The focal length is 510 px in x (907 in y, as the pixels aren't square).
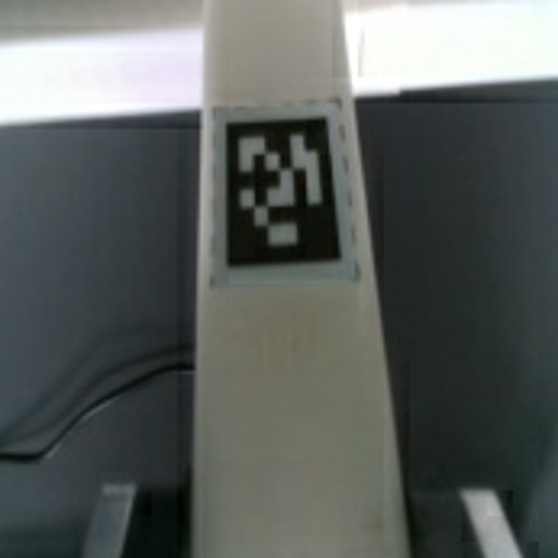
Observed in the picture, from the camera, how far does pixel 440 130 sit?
0.245 meters

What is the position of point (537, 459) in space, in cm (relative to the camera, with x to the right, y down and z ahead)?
(17.4, 6.9, 35.5)

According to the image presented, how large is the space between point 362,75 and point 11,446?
276 millimetres

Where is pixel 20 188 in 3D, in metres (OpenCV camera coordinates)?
(-0.131, -0.026, 0.254)

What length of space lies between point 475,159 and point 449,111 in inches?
0.90

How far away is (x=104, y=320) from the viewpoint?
0.960ft

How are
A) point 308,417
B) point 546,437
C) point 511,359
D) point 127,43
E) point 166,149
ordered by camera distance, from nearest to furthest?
point 308,417
point 127,43
point 166,149
point 511,359
point 546,437

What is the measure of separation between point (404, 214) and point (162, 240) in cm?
12.7

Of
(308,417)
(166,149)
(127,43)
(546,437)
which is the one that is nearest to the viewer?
(308,417)

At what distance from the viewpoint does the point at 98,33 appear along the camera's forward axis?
0.188 metres

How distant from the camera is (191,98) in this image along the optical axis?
7.80 inches

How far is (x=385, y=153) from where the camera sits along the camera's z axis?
25.0 centimetres

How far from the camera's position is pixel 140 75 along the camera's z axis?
0.193 m

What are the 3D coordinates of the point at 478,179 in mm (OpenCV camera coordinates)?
(99, -28, 258)

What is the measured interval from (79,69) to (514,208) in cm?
21.2

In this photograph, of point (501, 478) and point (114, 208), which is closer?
point (114, 208)

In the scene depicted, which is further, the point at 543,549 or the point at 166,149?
the point at 543,549

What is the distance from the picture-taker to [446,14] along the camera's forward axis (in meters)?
0.188

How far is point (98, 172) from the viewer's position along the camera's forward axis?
25.1cm

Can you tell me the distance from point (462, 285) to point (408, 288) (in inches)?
1.18

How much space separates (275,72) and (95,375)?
246 mm

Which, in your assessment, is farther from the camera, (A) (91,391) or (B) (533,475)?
(B) (533,475)

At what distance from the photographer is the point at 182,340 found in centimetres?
30.1
